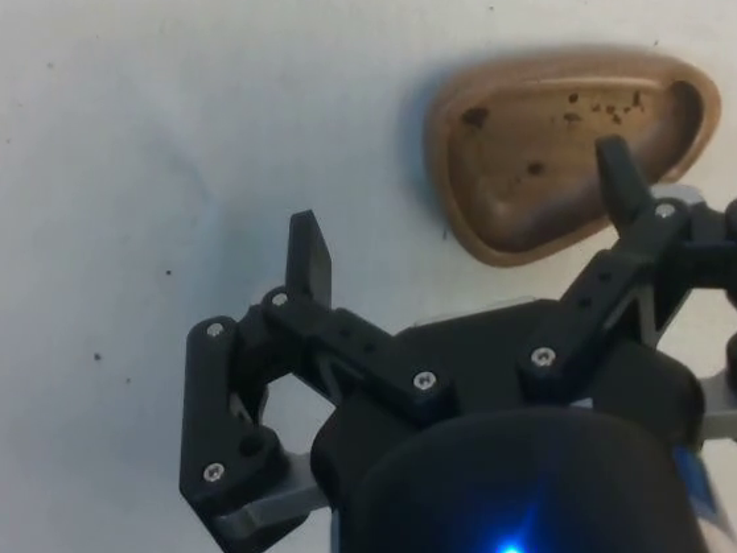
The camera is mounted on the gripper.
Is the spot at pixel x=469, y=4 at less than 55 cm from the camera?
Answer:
Yes.
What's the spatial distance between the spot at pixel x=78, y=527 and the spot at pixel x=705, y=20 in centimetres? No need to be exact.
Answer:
38 cm.
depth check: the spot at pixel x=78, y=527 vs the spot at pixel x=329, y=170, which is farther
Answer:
The spot at pixel x=78, y=527.
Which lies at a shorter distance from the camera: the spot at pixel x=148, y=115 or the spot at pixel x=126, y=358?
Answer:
The spot at pixel x=148, y=115.
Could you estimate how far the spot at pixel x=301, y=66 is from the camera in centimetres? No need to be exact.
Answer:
28 cm.
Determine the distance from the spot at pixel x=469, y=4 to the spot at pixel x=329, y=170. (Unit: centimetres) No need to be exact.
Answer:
8 cm.
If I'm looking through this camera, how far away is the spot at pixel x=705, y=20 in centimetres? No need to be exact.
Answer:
26 cm.
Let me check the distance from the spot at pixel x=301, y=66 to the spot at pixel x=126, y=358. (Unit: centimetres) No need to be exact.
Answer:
16 cm.
